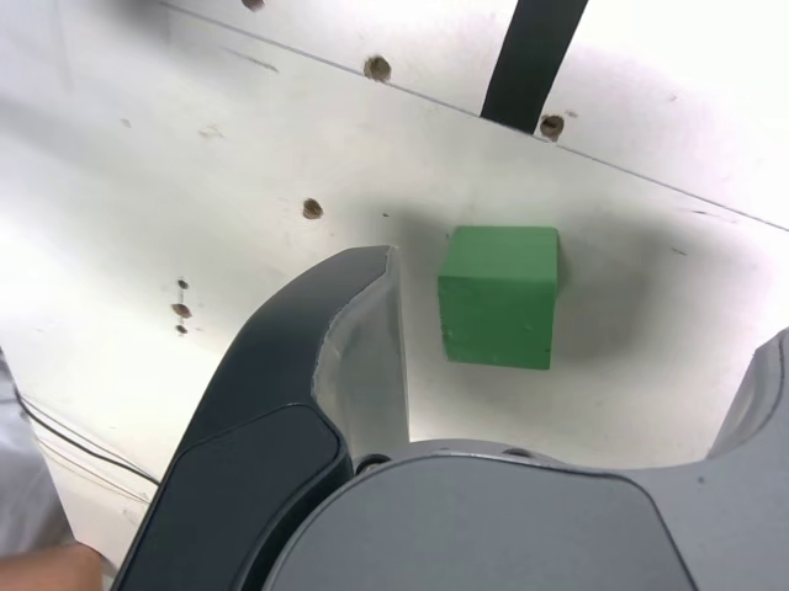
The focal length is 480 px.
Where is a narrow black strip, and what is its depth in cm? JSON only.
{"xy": [530, 62], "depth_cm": 15.6}
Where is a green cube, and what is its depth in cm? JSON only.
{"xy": [499, 298], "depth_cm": 16.5}
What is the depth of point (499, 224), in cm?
19.3
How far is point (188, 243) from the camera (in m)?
0.245
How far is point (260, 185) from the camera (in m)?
0.213
